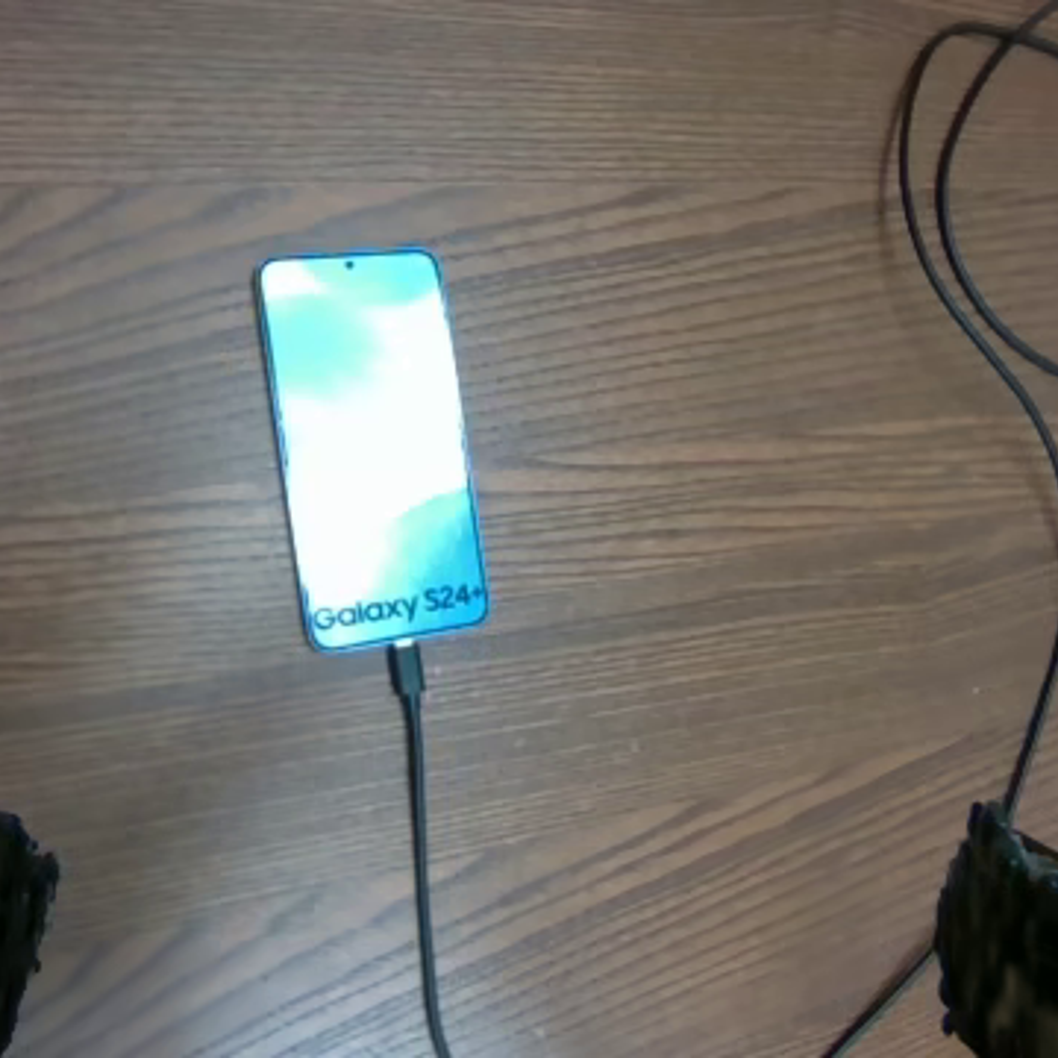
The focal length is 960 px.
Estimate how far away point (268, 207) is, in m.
0.384
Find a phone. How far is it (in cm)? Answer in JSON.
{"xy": [357, 312], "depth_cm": 38.5}
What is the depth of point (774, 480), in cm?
45.5
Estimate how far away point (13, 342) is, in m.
0.352
